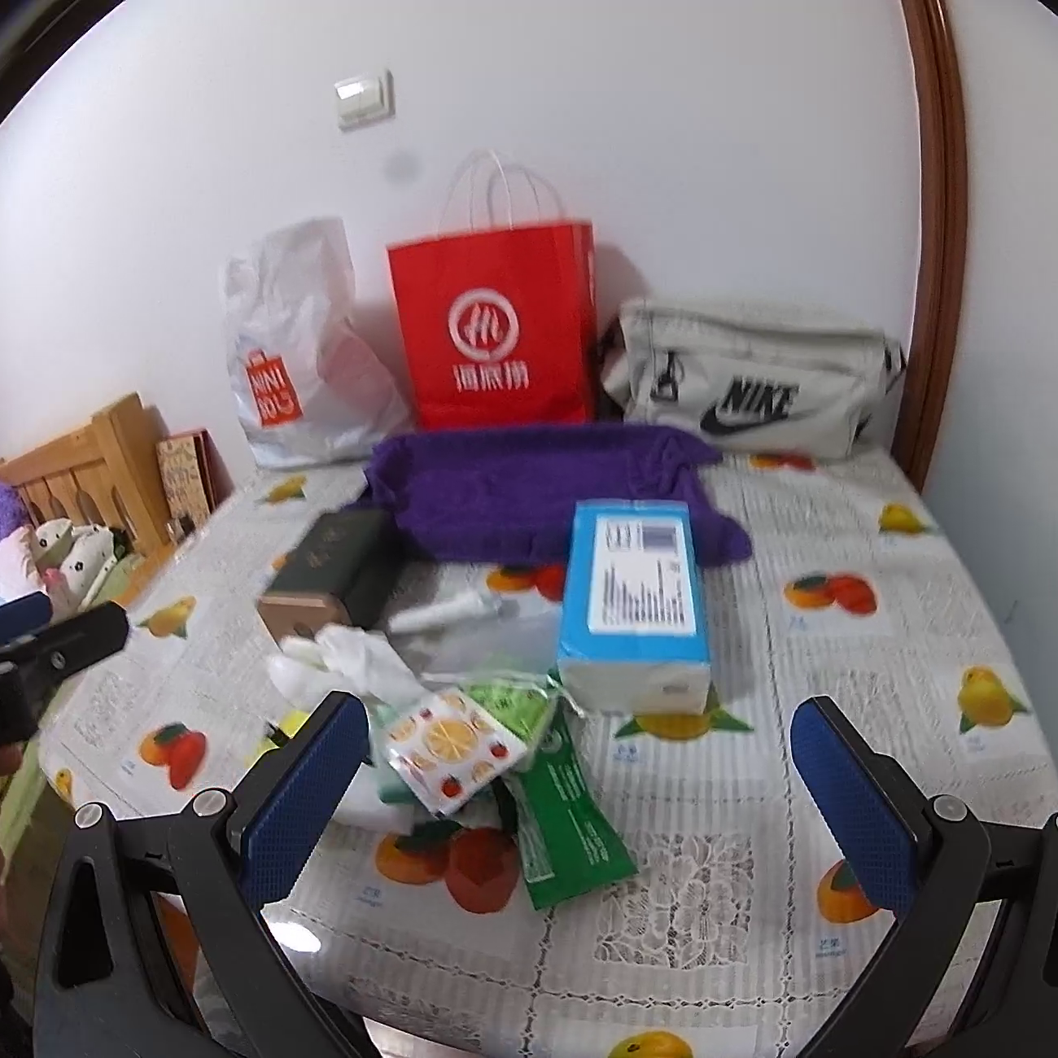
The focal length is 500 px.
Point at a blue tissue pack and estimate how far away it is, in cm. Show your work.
Position in the image: (636, 597)
Edges: (562, 609), (704, 605)
Size in pixels = √((704 − 562)² + (609 − 605)²) = 142 px
Physical size ≈ 8.9 cm
Depth = focal length × physical size ÷ size in pixels = 500 × 8.9 ÷ 142 = 31.3 cm
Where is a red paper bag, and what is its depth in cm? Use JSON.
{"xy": [496, 325], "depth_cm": 53.9}
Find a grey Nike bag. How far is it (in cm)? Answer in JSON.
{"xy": [748, 383], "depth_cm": 52.6}
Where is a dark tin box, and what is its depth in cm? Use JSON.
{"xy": [334, 570], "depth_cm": 34.2}
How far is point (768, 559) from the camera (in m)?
0.425
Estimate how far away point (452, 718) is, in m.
0.262
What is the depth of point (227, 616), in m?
0.392
